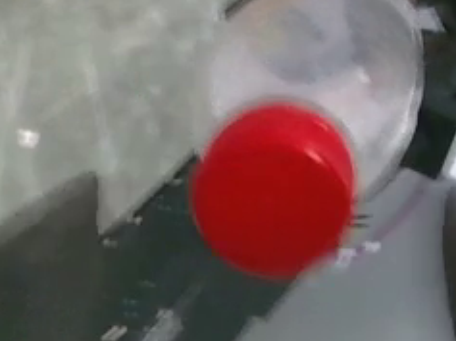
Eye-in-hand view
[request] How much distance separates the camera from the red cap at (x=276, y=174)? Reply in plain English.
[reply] The distance between the lens and the red cap at (x=276, y=174) is 13.6 centimeters.
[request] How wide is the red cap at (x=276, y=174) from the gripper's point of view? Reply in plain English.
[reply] The red cap at (x=276, y=174) is roughly 2.9 centimeters across.
